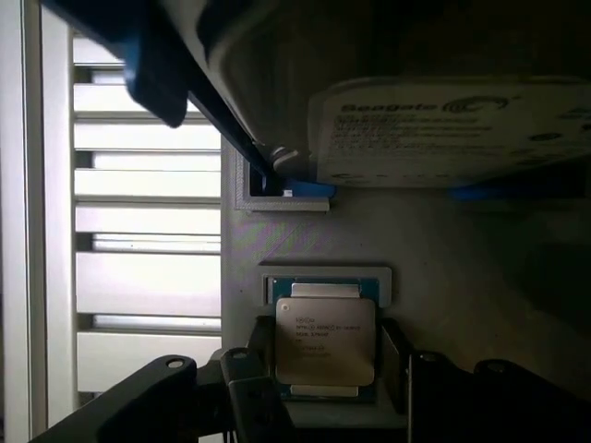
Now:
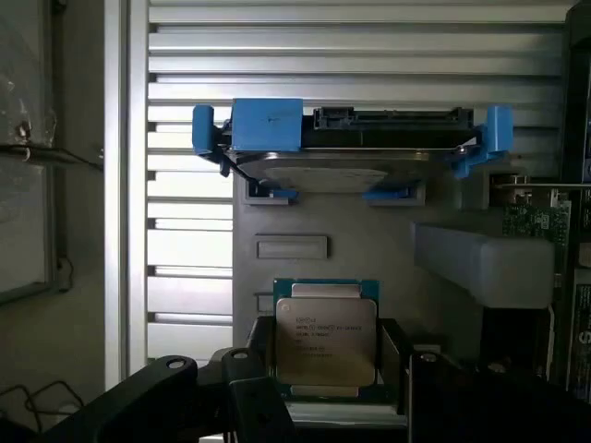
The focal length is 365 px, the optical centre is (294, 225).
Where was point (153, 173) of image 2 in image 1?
[87, 154]
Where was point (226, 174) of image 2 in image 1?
[170, 114]
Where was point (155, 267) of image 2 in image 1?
[91, 314]
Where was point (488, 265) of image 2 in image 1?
out of view
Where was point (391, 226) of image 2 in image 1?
[500, 247]
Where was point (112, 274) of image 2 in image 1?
[16, 328]
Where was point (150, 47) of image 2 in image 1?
out of view
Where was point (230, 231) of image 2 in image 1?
[215, 253]
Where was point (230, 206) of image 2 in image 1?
[216, 212]
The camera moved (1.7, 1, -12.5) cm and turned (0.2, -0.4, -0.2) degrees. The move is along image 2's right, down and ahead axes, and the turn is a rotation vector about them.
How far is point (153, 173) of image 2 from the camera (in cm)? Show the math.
In image 1: (87, 154)
Lens distortion: small
Corrected for the turn = (87, 154) rotated by (-0.2, 0.4, 0.2) degrees = (91, 155)
Parallax in x = 91 − 153 = -62 px
Pixels from centre = 91 − 294 = -203 px
Depth = (focal length × move right − pixels from centre × move ahead) / parallax = (365 × 1.7 − (-203) × (-12.5)) / (-62) = (620.5 − 2537.5) / (-62) = -1917 / (-62) = 30.9 cm
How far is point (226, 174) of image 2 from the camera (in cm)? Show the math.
In image 1: (170, 114)
Lens distortion: small
Corrected for the turn = (170, 114) rotated by (-0.2, 0.4, 0.2) degrees = (173, 115)
Parallax in y = 115 − 174 = -59 px
Pixels from centre = 115 − 225 = -110 px
Depth = (focal length × move down − pixels from centre × move ahead) / parallax = (365 × 1 − (-110) × (-12.5)) / (-59) = (365 − 1375) / (-59) = -1010 / (-59) = 17.1 cm
